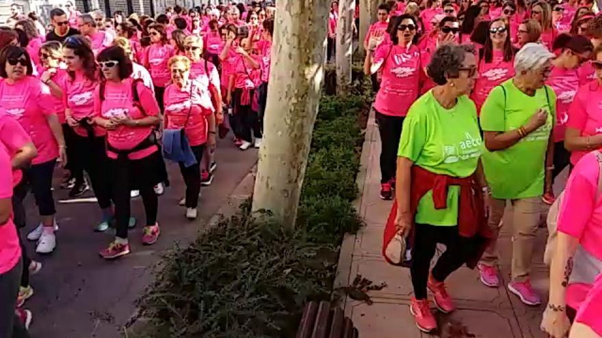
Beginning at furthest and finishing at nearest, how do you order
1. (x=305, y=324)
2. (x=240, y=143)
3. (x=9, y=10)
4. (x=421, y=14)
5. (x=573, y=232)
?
(x=9, y=10), (x=421, y=14), (x=240, y=143), (x=305, y=324), (x=573, y=232)

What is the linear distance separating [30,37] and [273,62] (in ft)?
19.5

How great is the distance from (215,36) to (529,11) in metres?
6.23

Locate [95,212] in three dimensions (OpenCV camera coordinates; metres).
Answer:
(-2.23, 0.48, 6.41)

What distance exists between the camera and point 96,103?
521 centimetres

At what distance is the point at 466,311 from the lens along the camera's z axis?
4.00 metres

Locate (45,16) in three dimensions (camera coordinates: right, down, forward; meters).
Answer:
(-6.97, -4.16, 16.08)

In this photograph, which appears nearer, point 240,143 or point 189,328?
point 189,328

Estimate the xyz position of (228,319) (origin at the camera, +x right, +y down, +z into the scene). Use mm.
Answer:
(-394, 821, 3215)

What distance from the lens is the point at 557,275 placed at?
7.68 ft

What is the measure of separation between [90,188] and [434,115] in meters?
5.19

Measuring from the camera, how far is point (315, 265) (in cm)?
396

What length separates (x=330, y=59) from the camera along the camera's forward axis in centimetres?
1703

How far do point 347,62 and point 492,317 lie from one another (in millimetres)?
7288

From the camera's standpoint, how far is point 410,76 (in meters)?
5.72

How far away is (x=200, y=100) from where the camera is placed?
6.19 m

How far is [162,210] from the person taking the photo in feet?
21.6

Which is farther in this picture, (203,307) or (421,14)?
(421,14)

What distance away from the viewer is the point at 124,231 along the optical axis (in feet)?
17.4

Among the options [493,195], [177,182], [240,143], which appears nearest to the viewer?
[493,195]

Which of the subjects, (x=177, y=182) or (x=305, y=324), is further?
(x=177, y=182)

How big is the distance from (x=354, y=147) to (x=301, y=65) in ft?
13.2

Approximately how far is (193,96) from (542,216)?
141 inches
